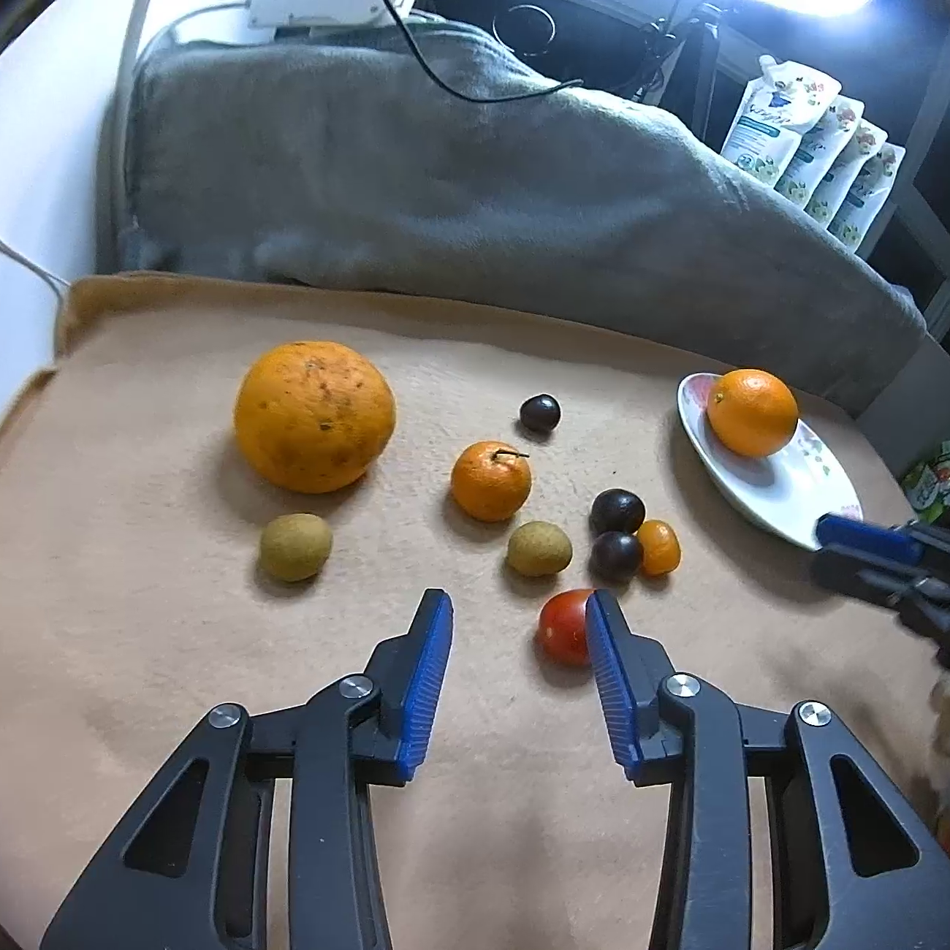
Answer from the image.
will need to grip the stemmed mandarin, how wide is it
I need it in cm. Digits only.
3.6
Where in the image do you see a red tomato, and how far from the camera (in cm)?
563,626, 16.2cm
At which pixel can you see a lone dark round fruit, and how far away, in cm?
540,412, 25.4cm
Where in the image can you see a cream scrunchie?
not visible
